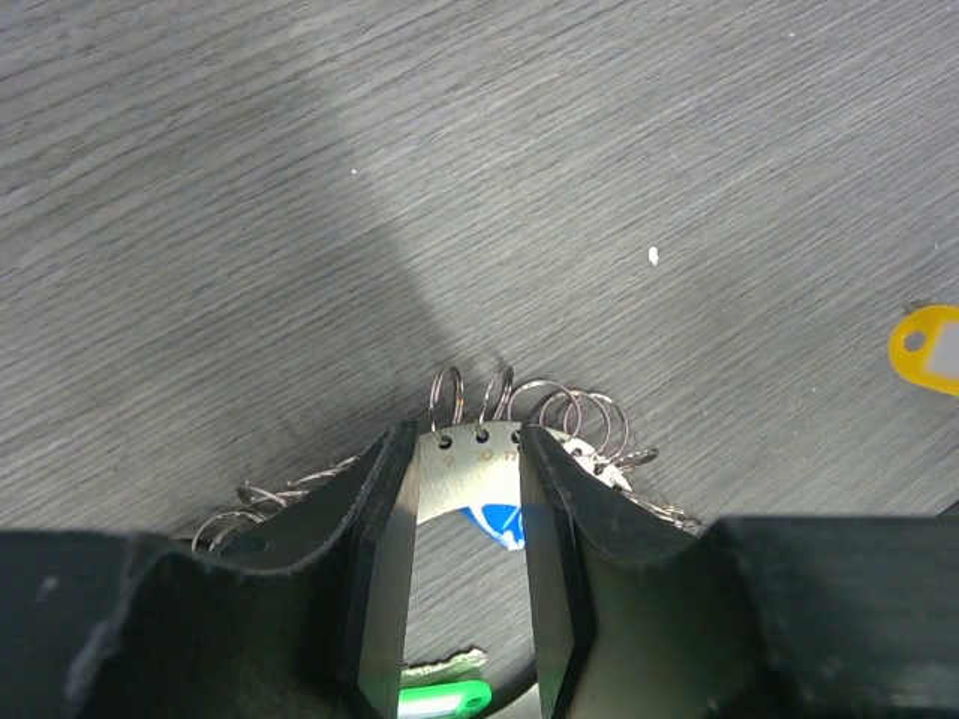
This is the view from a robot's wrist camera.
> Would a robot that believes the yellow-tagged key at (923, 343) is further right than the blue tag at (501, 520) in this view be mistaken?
no
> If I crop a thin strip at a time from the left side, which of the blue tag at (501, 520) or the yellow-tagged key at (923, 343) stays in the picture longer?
the yellow-tagged key
